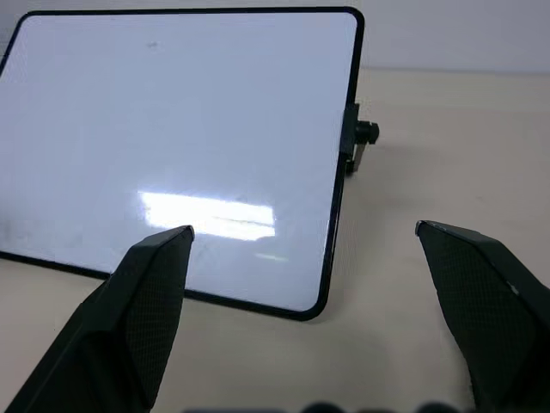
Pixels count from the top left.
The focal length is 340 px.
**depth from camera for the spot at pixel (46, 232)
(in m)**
roughly 0.20 meters

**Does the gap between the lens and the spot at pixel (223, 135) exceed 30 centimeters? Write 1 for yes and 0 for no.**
0

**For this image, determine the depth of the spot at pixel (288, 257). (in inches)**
roughly 7 inches

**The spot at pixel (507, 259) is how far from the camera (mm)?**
roughly 71 millimeters

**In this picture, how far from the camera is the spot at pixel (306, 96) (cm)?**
roughly 19 centimeters

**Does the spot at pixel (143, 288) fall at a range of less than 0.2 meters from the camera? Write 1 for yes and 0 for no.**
1

